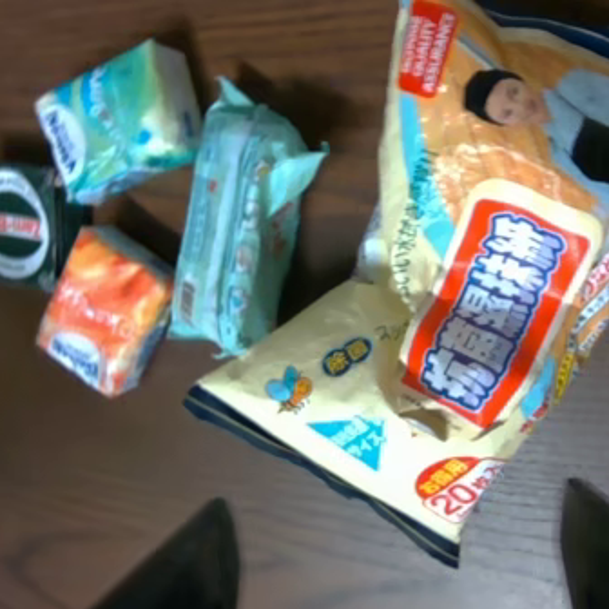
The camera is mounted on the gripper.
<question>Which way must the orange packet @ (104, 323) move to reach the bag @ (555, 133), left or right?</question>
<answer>Right.</answer>
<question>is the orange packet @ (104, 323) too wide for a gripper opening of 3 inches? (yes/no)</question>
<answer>No.</answer>
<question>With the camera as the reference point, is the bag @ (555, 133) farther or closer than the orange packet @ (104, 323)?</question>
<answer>Closer.</answer>
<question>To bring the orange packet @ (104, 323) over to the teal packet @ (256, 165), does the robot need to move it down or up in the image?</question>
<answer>Up.</answer>
